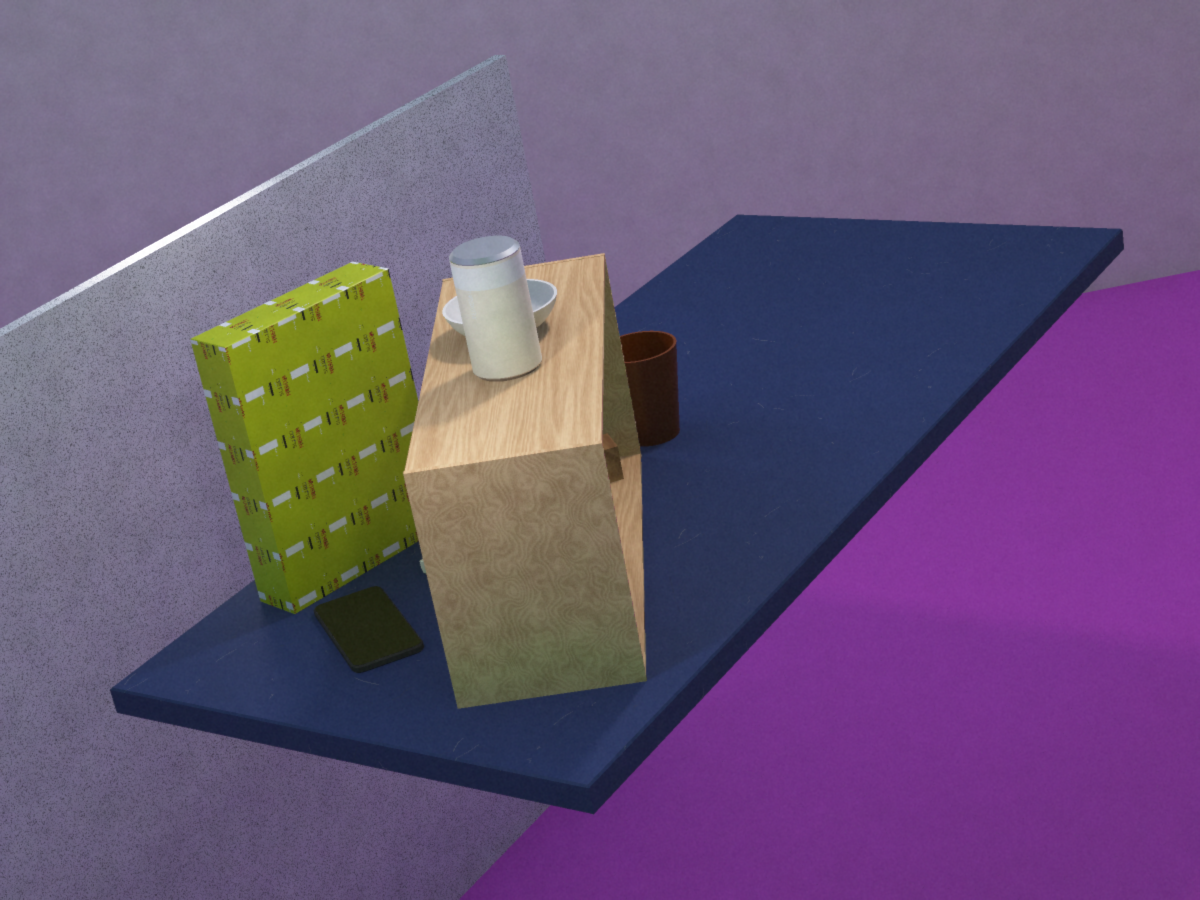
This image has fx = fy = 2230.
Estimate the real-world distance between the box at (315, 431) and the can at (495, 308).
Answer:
0.28 m
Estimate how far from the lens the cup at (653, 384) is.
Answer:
2.41 m
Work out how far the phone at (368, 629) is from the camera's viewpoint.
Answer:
2.16 m
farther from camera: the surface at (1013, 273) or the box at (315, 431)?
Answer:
the surface at (1013, 273)
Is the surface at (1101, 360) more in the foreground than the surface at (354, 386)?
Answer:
no
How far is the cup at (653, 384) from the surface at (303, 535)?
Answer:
0.43 m
